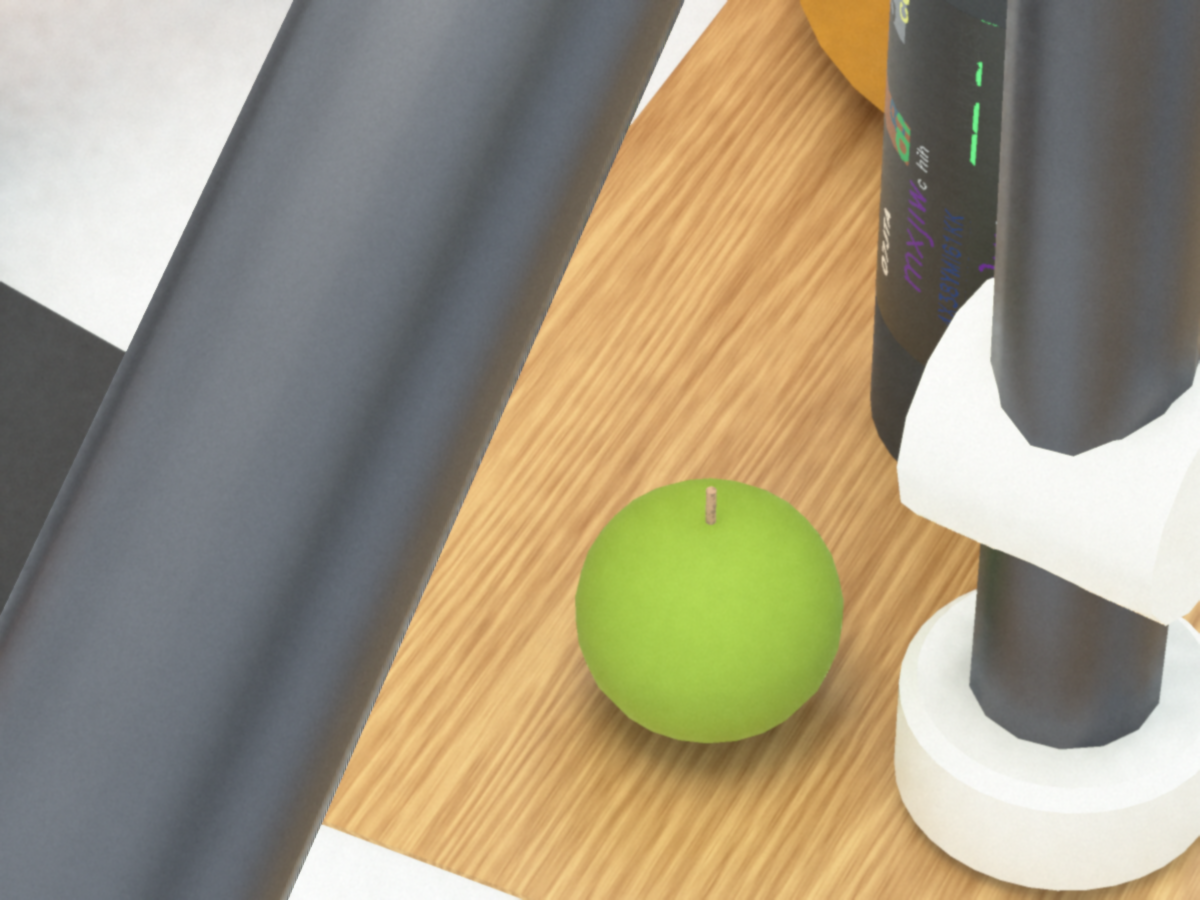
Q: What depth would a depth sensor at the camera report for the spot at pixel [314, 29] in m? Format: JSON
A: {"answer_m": 0.529}
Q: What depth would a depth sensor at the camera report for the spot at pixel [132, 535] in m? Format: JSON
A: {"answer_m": 0.501}
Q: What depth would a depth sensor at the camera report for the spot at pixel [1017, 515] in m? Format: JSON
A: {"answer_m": 0.939}
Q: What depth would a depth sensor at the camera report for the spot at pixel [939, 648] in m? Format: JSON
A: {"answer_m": 1.016}
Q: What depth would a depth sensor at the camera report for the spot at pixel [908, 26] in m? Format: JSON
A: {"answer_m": 1.025}
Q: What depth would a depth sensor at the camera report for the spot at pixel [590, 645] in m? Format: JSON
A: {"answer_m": 1.020}
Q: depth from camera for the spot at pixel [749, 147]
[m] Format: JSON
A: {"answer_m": 1.211}
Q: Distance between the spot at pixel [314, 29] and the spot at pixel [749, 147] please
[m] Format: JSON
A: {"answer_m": 0.687}
